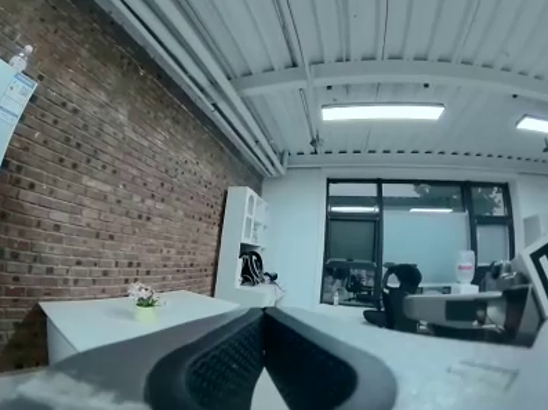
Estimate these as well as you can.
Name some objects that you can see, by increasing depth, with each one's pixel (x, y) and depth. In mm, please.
flower pot: [142, 314]; 891 mm
white cabinet: [245, 225]; 2312 mm
black backpack: [253, 272]; 2401 mm

